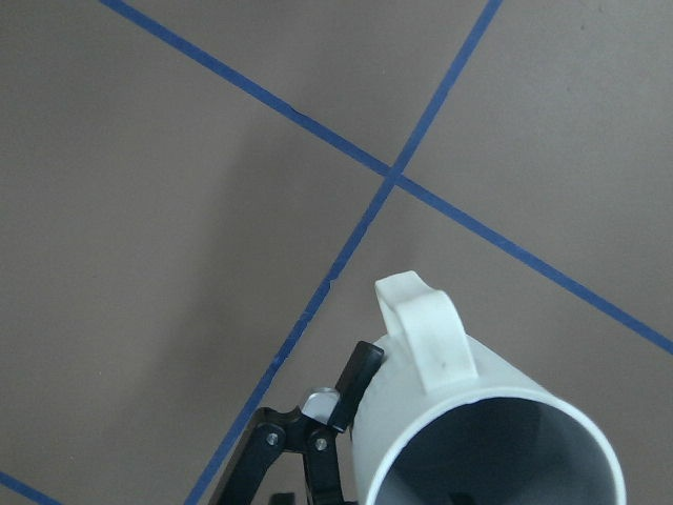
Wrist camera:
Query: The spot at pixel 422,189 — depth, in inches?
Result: From the viewpoint of this photo, the spot at pixel 422,189 is 16.2 inches away.
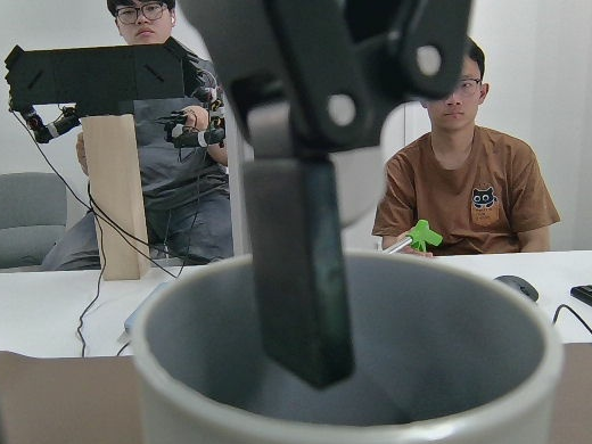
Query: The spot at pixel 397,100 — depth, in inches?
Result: From the viewpoint of this photo, the spot at pixel 397,100 is 4.0 inches away.
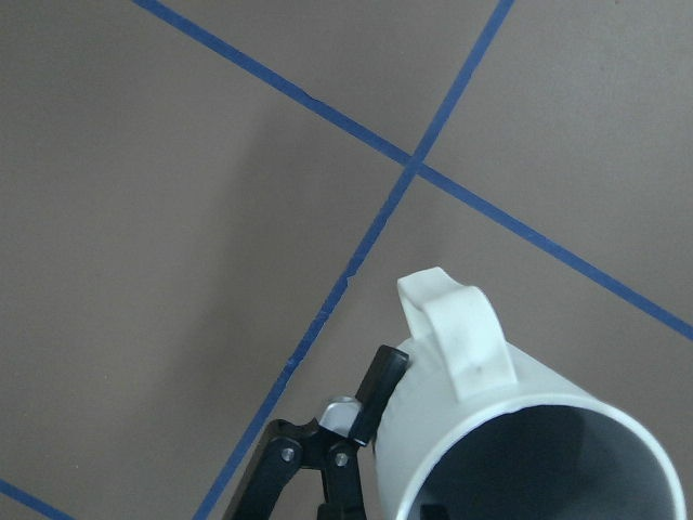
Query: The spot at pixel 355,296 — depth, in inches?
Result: From the viewpoint of this photo, the spot at pixel 355,296 is 15.7 inches away.
